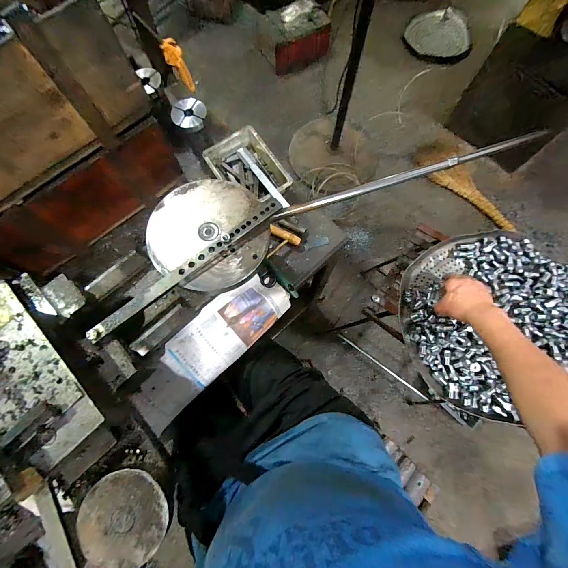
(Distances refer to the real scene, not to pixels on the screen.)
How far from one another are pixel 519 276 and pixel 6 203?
0.931 metres

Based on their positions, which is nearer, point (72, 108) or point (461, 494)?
point (72, 108)

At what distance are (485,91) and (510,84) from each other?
0.113m

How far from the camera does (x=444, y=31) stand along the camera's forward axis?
173.5cm

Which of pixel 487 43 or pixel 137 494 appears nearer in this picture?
pixel 137 494

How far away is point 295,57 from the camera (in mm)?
1673

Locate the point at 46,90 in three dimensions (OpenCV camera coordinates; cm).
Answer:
(-29.7, -24.2, 35.7)

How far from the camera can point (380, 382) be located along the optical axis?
3.945 ft

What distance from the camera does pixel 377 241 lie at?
136.2cm

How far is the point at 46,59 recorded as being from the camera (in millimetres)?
333

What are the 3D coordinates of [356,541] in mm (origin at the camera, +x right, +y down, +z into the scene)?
(56, 201, 223)

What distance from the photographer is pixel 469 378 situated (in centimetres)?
54.8

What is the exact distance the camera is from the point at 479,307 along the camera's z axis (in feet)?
1.542

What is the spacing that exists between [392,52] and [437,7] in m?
0.324

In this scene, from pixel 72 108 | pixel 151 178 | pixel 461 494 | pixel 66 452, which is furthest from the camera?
pixel 461 494

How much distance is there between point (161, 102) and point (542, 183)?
174.8 cm

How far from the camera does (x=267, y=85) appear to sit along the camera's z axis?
1.534 meters

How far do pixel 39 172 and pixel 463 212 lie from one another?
5.493 feet

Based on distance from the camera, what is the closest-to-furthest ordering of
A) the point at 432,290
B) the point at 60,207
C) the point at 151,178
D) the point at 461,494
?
the point at 60,207 → the point at 151,178 → the point at 432,290 → the point at 461,494

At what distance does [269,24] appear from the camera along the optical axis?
154.5 cm

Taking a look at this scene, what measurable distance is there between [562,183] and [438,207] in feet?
2.469

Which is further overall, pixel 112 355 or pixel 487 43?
pixel 487 43

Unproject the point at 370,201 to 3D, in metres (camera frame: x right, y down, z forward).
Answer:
(0.411, -0.396, 1.363)
